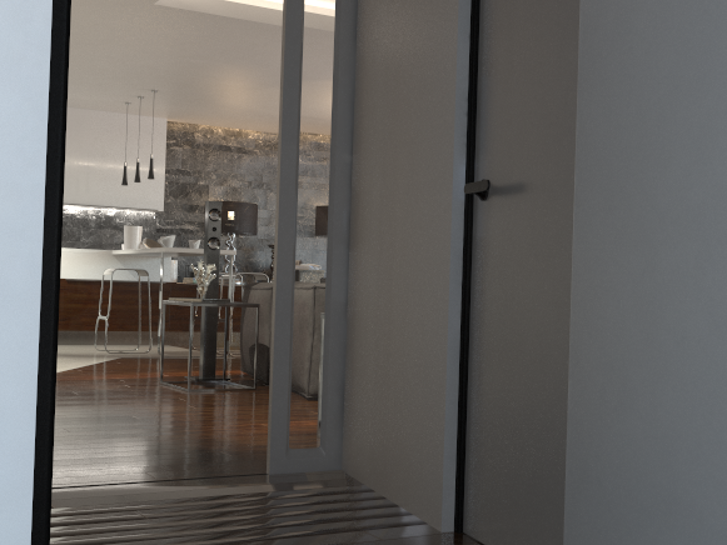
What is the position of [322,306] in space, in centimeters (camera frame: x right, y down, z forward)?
(-15, 13, 414)

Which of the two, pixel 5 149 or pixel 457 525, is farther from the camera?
pixel 457 525

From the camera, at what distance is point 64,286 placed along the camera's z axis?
11.7 metres

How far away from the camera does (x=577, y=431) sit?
1.94 metres

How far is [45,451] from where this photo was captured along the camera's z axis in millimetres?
1560

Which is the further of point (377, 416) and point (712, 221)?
point (377, 416)

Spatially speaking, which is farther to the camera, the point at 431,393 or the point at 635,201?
the point at 431,393

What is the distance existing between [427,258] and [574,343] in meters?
1.36

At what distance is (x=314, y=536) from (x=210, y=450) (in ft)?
5.36

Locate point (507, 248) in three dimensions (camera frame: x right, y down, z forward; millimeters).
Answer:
(378, -64, 2864)

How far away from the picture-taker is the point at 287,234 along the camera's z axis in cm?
406

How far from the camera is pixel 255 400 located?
21.8 feet

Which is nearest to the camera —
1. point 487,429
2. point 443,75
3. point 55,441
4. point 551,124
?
point 551,124

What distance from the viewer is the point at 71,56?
935 cm

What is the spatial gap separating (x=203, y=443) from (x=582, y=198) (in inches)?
125

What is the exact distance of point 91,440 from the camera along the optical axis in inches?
190

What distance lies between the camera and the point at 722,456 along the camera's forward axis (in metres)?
1.52

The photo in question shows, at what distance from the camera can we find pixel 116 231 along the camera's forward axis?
1265 cm

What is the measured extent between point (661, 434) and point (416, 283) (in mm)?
1759

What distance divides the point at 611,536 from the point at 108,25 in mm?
7051

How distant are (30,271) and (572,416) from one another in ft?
3.16

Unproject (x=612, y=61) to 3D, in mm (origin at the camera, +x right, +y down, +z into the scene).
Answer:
(431, -366, 1871)

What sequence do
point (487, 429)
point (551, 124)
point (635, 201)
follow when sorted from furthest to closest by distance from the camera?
point (487, 429)
point (551, 124)
point (635, 201)
